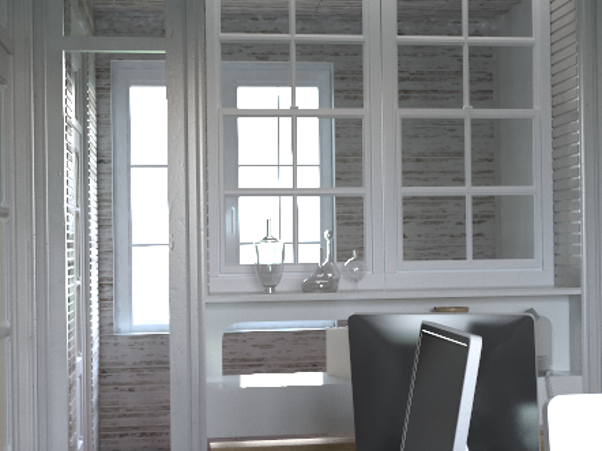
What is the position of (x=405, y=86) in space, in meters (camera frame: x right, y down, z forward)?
(0.44, -0.58, 5.05)

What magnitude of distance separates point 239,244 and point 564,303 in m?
1.37

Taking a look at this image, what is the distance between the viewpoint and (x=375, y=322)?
3.09 m

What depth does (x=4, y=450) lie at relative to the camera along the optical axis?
4191 millimetres

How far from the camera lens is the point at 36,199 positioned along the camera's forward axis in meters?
4.52

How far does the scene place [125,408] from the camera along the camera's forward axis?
8.28 metres

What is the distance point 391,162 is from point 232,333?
3603 millimetres

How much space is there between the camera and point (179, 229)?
4.59 m

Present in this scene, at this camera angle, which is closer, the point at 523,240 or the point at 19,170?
the point at 19,170

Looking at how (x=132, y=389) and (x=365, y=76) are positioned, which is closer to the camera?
(x=365, y=76)

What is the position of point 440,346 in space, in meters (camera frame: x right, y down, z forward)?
(0.30, 0.26, 2.55)

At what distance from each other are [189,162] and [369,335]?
1681mm

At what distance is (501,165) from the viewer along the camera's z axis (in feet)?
16.7

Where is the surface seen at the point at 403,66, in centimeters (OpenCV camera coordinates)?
(43, -67, 505)

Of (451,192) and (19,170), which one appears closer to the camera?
(19,170)

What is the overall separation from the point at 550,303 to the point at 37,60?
2.24m

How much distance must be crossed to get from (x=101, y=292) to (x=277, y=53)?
370cm

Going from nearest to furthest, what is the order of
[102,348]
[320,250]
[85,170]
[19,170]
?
[19,170], [320,250], [85,170], [102,348]

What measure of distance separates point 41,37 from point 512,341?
237 centimetres

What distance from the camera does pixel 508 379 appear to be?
299cm

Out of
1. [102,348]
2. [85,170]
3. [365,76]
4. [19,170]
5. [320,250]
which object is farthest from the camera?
[102,348]

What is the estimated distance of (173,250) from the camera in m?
4.58

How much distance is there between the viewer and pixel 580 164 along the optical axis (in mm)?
4752
